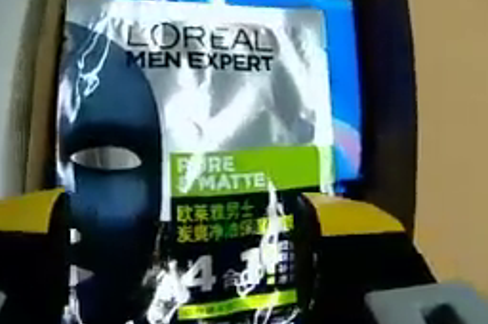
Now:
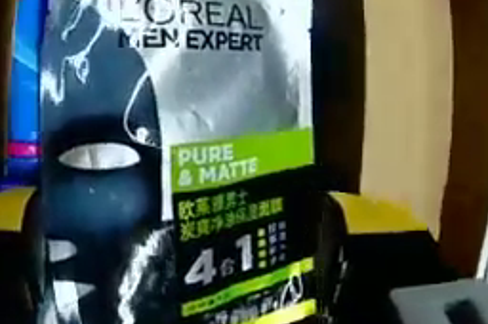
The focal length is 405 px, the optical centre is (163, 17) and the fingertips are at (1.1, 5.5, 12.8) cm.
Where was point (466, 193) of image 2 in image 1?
out of view
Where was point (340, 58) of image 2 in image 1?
[393, 75]
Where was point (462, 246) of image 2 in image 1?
out of view
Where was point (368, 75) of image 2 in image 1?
[418, 89]
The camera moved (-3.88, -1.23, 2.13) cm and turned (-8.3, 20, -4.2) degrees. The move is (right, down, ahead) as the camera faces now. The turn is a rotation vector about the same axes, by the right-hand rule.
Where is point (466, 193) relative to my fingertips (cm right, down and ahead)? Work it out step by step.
Match in image 1: out of view, so can't triangulate
Estimated depth ≈ 21.2 cm
Right of the camera ≈ 22.1 cm
Down from the camera ≈ 12.9 cm
Offset = (right, down, depth) − fingertips = (22.1, 12.9, 21.2) − (1.1, 5.5, 12.8) = (21.0, 7.4, 8.4) cm
Between the fingers? no
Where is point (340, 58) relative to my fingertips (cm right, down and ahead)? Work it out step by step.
Match in image 1: (393, 75)
Lens distortion: too large to triangulate
Estimated depth ≈ 17.6 cm
Right of the camera ≈ 8.3 cm
Down from the camera ≈ 1.9 cm
Offset = (right, down, depth) − fingertips = (8.3, 1.9, 17.6) − (1.1, 5.5, 12.8) = (7.2, -3.6, 4.8) cm
Between the fingers? no
